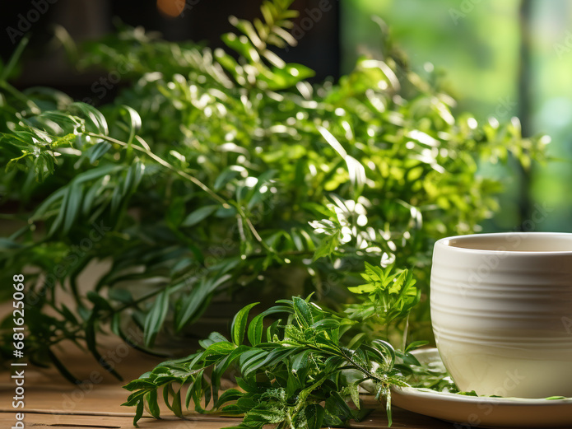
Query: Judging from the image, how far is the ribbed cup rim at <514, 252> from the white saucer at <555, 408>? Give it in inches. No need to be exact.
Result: 3 inches.
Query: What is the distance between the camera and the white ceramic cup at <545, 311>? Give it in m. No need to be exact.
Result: 0.48 meters.
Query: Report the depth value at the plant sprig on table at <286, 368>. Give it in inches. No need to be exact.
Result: 20 inches.
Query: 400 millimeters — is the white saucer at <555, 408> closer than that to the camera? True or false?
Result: False.
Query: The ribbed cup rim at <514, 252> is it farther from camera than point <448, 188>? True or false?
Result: False.
